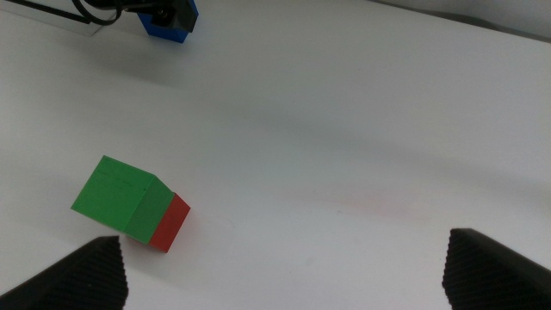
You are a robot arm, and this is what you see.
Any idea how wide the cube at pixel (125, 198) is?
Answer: 4.9 cm
